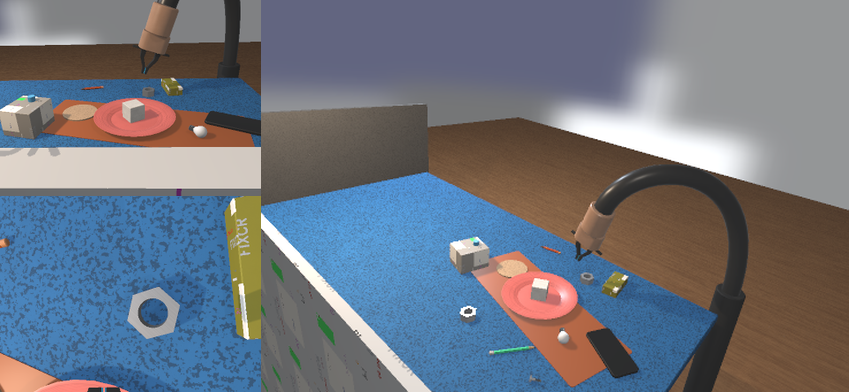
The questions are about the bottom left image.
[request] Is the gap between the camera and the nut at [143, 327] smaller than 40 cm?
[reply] yes
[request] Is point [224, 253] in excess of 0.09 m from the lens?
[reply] yes
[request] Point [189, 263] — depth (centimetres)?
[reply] approximately 20.0 cm
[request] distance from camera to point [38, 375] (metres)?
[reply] approximately 0.221 m
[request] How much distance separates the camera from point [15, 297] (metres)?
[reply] approximately 0.230 m
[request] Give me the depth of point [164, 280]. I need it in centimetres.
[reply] approximately 20.3 cm
